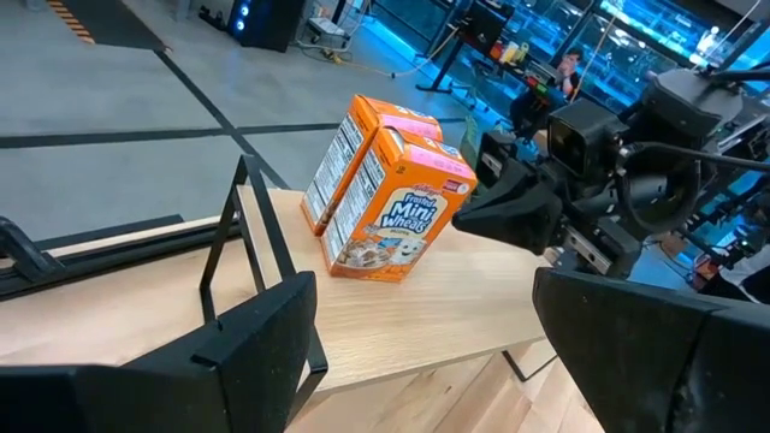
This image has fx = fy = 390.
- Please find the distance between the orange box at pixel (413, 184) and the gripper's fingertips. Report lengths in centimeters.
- Approximately 17.3 centimeters.
